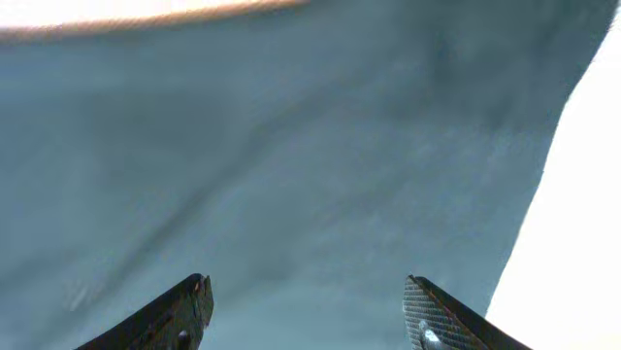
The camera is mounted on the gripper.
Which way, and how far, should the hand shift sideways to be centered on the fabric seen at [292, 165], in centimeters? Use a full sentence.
The left/right displacement of the fabric seen at [292, 165] relative to the tool tip is 0.8 centimetres to the left.

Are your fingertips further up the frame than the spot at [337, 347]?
Yes.

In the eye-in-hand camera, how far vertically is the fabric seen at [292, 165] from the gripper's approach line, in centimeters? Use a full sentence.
In the wrist view, the vertical jog that puts the tool tip in line with the fabric seen at [292, 165] is 0.6 centimetres up.

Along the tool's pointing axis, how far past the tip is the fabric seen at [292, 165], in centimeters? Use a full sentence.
Along the gripper's pointing direction, the fabric seen at [292, 165] lies ahead of the fingertips by 8.2 centimetres.

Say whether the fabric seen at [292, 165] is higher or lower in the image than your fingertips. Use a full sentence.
The fabric seen at [292, 165] is higher in the image.

